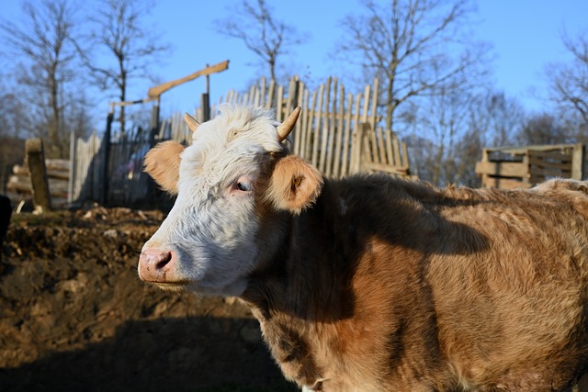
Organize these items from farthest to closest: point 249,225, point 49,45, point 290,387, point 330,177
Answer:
1. point 49,45
2. point 290,387
3. point 330,177
4. point 249,225

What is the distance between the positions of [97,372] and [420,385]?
4.84 metres

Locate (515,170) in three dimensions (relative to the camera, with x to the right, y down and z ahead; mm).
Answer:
(4852, -563, 13000)

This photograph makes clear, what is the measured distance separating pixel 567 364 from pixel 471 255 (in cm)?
107

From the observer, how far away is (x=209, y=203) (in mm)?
3430

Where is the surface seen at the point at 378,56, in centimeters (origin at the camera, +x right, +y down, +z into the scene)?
(366, -609, 2591)

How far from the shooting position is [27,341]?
280 inches

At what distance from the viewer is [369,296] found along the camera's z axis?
356cm

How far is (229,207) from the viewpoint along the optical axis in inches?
136

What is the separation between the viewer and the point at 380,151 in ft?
32.4

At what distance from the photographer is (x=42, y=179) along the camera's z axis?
11.1 meters

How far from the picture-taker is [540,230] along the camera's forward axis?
417 cm

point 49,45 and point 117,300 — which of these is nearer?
point 117,300

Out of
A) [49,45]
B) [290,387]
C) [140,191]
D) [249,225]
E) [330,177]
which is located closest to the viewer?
[249,225]

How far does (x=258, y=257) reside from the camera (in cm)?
357

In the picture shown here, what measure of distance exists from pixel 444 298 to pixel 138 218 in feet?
24.0

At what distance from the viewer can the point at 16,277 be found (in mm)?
7348

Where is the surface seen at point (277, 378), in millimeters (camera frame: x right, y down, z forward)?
(-222, 2384, 7750)

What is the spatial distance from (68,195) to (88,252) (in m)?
8.94

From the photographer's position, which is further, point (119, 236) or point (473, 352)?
point (119, 236)

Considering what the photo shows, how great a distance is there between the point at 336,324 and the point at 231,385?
4155 mm

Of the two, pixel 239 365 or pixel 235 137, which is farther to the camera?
pixel 239 365

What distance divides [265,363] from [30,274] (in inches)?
126
